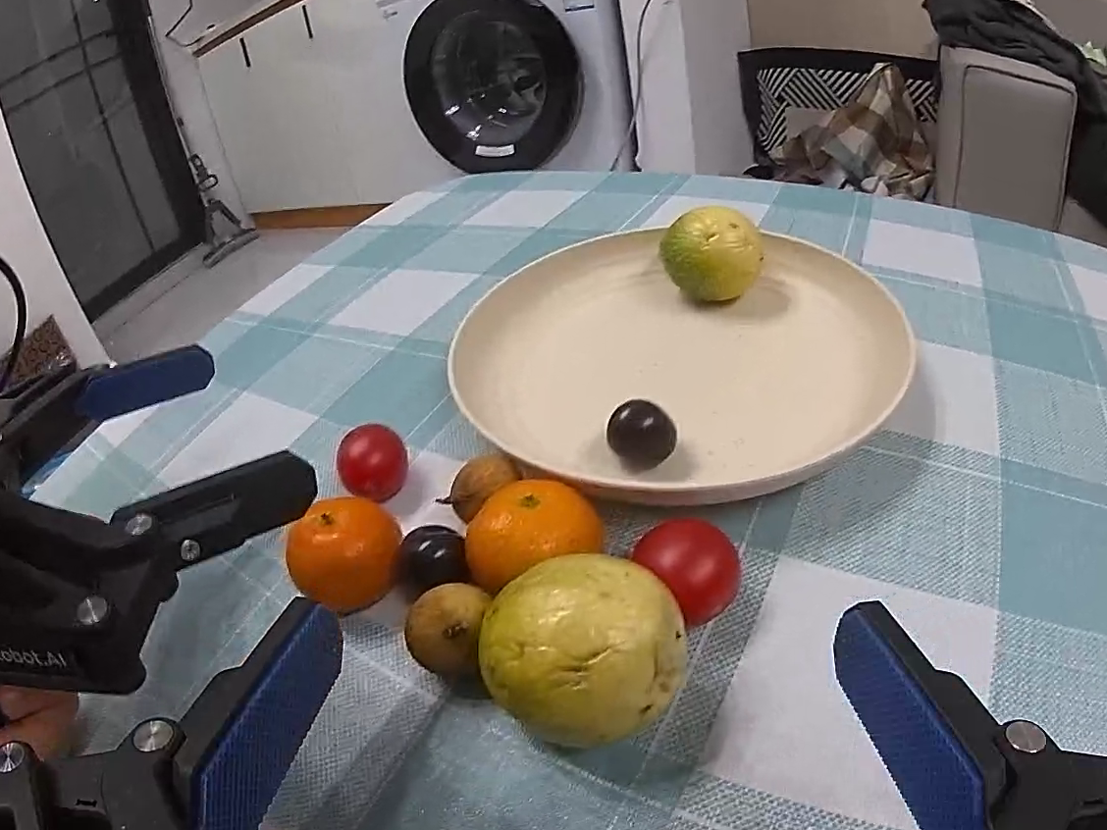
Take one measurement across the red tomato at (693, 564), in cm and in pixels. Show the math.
Physical size ≈ 3.0 cm
Opposite edges: (659, 524), (729, 605)
Apparent size = sqrt((729 - 659)^2 + (605 - 524)^2) = 107 px
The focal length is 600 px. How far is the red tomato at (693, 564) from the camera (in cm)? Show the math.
Distance from the camera = focal length * physical size / apparent size = 600 * 3.0 / 107 = 16.8 cm
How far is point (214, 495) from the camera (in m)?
0.122
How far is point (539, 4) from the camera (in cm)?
97.9
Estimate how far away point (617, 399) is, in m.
0.250
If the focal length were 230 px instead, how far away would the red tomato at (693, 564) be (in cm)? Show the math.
Distance from the camera = focal length * physical size / apparent size = 230 * 3.0 / 107 = 6.4 cm
